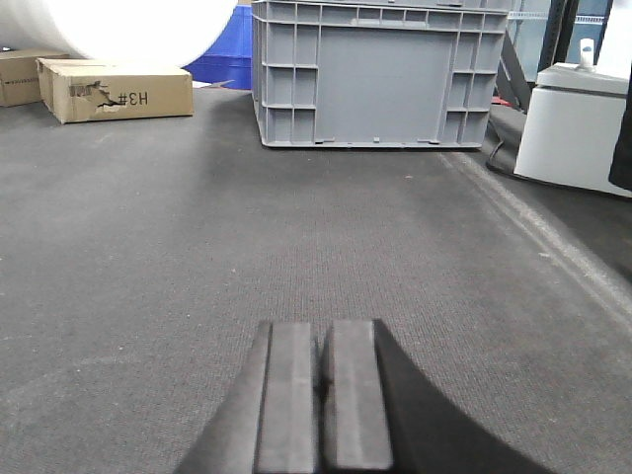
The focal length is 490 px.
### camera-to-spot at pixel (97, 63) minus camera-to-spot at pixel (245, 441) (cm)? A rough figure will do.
92

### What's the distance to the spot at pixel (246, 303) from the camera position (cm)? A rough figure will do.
39

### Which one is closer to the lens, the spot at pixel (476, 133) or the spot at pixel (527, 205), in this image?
spot at pixel (527, 205)

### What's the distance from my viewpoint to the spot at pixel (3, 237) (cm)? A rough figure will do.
48

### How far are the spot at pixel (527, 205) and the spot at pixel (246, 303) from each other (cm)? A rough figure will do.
40

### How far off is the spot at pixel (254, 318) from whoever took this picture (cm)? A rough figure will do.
37

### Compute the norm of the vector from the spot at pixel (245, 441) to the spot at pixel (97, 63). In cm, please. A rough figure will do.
107

